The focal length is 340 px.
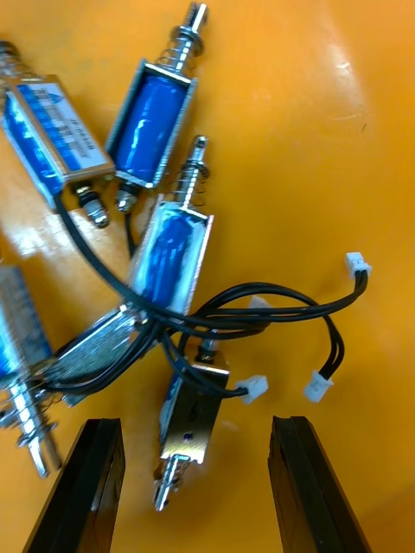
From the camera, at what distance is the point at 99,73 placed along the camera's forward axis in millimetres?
96

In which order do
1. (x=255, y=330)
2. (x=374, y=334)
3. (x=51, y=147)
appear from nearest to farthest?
(x=51, y=147) → (x=255, y=330) → (x=374, y=334)

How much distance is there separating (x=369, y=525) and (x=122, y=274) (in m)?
0.126

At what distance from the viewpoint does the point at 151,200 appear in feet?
0.332

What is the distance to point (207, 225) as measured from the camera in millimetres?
86

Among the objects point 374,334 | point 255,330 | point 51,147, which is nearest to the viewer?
point 51,147

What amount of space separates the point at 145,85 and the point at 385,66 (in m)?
0.076

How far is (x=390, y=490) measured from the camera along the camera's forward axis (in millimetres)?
125

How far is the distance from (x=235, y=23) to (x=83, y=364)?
0.106 m

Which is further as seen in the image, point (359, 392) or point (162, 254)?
point (359, 392)

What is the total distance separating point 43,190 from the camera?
3.14 inches

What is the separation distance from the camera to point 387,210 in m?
0.111

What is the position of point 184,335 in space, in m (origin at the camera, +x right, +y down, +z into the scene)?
(-0.004, 0.018, 0.093)

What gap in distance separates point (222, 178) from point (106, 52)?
0.048 meters

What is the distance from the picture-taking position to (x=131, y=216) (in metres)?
0.101

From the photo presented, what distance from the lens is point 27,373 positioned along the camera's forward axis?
78mm

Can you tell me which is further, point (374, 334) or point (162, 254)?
point (374, 334)

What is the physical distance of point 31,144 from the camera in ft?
0.249

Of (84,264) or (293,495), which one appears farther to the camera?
(84,264)

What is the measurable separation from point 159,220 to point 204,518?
0.346 feet

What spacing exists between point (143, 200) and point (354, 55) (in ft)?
0.257

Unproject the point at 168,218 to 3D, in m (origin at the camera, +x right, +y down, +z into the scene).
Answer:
(-0.008, -0.012, 0.085)

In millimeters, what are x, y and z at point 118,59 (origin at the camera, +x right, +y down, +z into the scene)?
(-23, -60, 96)
